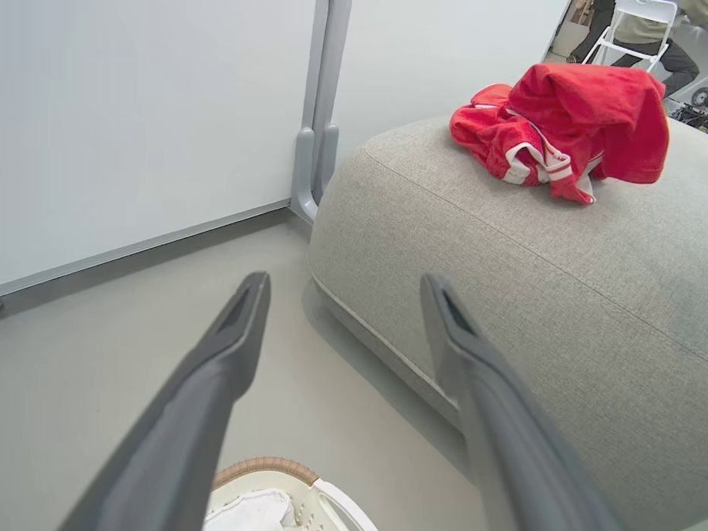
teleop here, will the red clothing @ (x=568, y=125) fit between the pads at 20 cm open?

Yep.

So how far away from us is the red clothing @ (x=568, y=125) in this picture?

380 mm.

